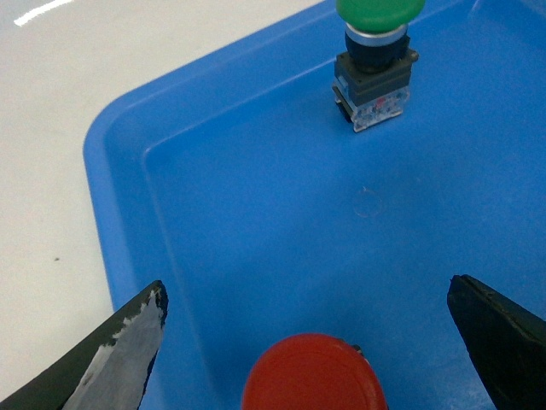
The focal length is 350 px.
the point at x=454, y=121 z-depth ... 7.9 in
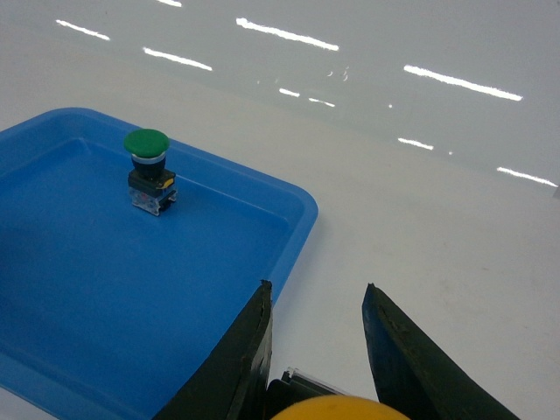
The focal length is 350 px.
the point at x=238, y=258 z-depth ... 12.7 in
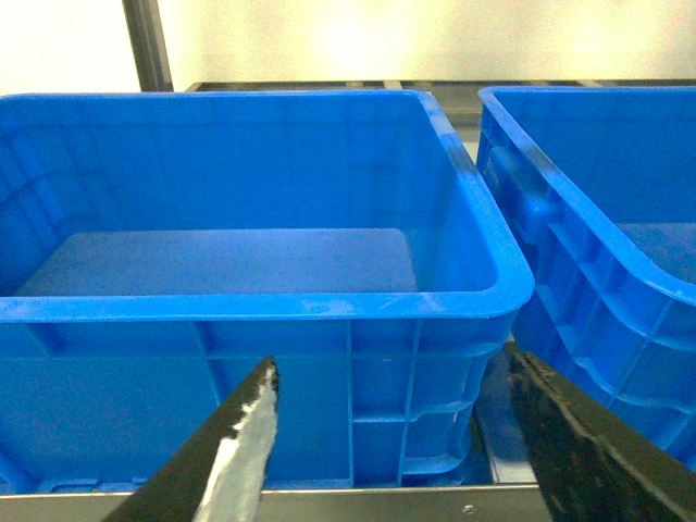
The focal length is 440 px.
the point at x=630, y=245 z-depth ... 8.2 in
